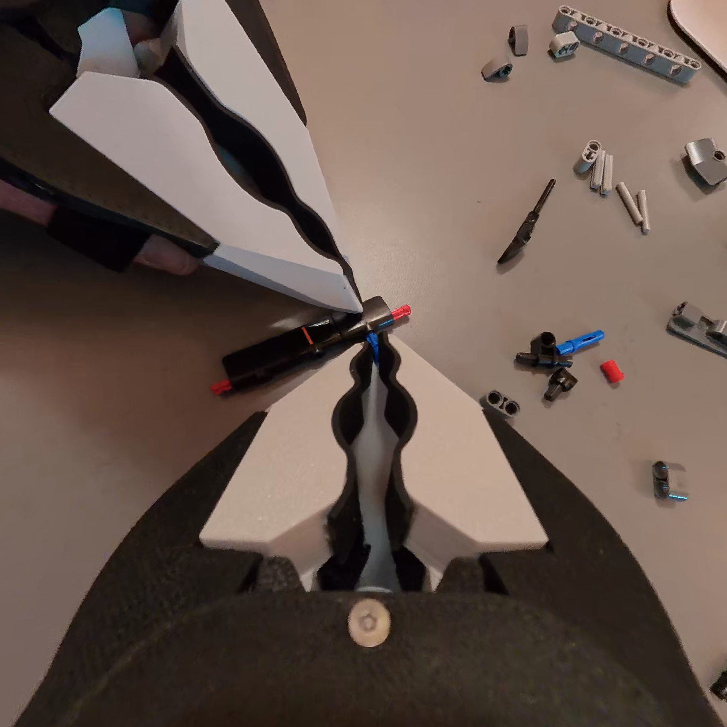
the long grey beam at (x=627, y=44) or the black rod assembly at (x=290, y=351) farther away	the long grey beam
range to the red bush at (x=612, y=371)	0.155 meters
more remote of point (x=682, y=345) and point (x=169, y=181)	point (x=682, y=345)
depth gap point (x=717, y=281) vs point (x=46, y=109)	0.095 meters
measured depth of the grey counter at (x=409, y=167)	0.187 meters
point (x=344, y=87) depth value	0.200 meters
